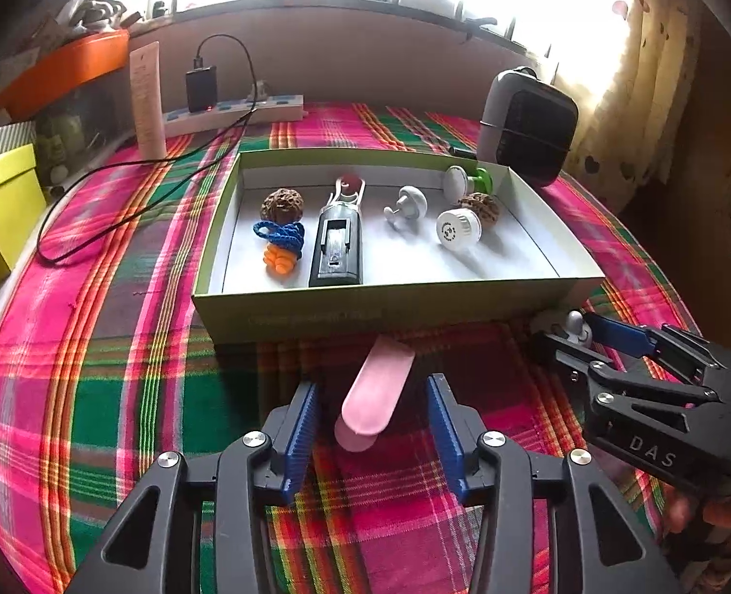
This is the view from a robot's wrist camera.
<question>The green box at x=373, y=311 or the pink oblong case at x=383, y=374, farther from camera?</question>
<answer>The more distant is the green box.</answer>
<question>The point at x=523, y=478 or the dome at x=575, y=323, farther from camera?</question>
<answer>The more distant is the dome at x=575, y=323.</answer>
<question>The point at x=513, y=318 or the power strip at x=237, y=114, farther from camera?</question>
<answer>The more distant is the power strip at x=237, y=114.</answer>
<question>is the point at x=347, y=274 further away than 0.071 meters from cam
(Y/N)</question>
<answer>Y.</answer>
